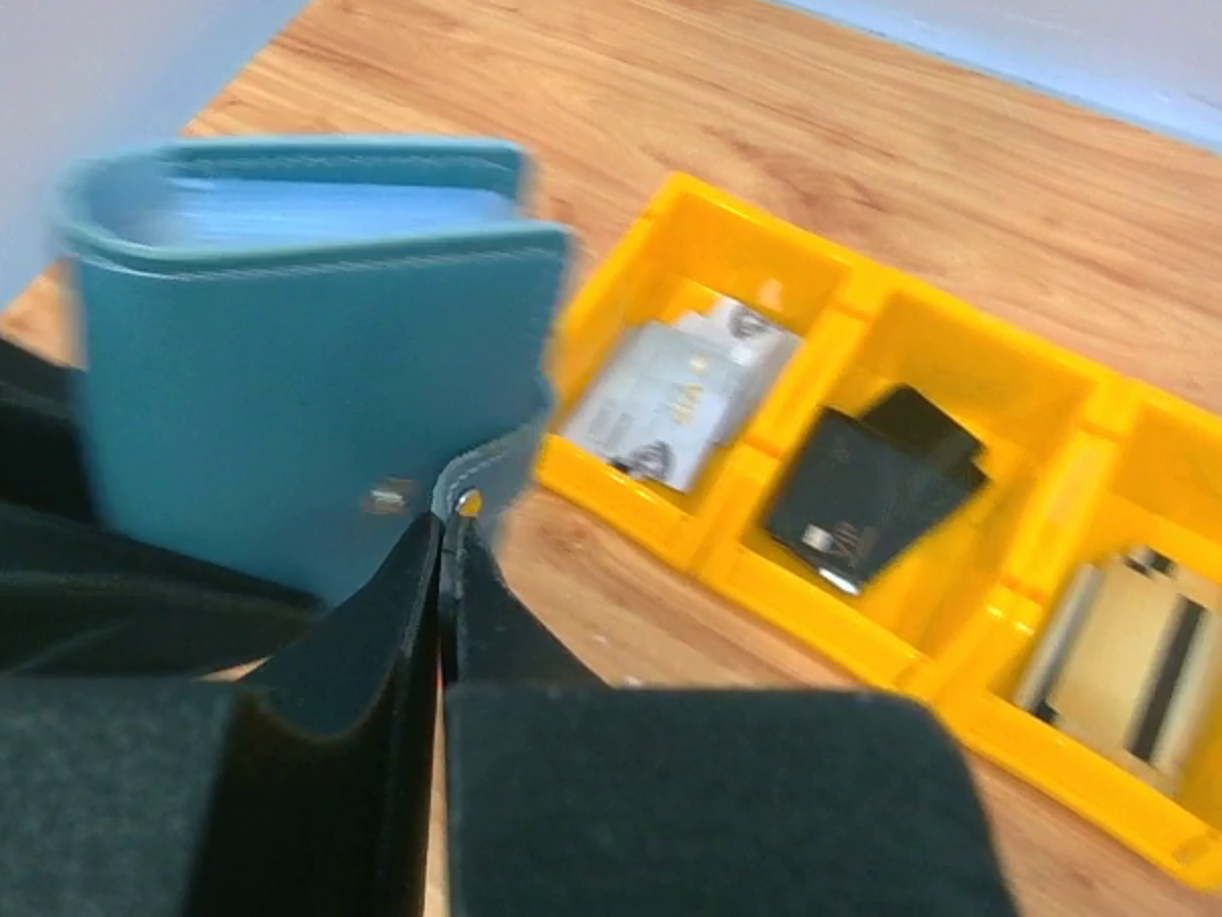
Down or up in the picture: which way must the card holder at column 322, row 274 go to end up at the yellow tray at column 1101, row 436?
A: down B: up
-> A: down
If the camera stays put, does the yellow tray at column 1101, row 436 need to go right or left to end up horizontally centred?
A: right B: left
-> B: left
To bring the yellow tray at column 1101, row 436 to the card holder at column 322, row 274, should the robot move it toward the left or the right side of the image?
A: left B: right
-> A: left
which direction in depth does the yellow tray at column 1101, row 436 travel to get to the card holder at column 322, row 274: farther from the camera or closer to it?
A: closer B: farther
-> A: closer
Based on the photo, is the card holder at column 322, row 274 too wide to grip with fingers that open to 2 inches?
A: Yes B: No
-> A: Yes
